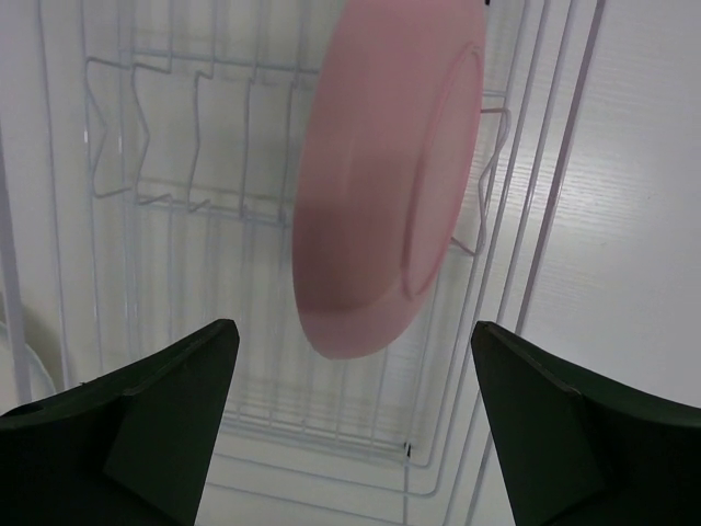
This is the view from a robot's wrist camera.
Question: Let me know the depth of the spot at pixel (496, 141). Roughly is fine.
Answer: 306 mm

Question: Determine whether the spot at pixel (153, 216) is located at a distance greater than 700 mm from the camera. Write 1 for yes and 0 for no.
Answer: 0

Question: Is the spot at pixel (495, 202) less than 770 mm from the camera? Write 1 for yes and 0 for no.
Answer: 1

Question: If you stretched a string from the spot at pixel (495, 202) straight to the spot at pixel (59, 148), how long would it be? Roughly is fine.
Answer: 353 mm

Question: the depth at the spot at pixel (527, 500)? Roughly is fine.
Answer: 103 mm

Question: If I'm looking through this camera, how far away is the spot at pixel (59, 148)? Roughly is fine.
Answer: 351 mm

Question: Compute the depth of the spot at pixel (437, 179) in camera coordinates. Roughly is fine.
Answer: 179 mm

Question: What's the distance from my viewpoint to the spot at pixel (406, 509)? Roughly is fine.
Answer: 411 mm

